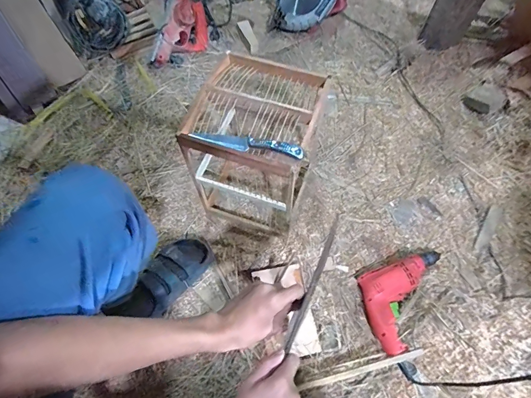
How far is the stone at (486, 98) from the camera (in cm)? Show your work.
Edges: (469, 109), (500, 89)
Real size ≈ 10.5 cm
Size in pixels = √((500 - 469)² + (109 - 89)²) = 37 px
Focal length ≈ 330 px
Distance = focal length × real size / size in pixels = 330 × 10.5 / 37 = 93.6 cm
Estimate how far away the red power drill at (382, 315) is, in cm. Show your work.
Edges: (425, 252), (388, 356)
Real size ≈ 24.6 cm
Size in pixels = √((425 - 388)² + (356 - 252)²) = 110 px
Distance = focal length × real size / size in pixels = 330 × 24.6 / 110 = 73.8 cm
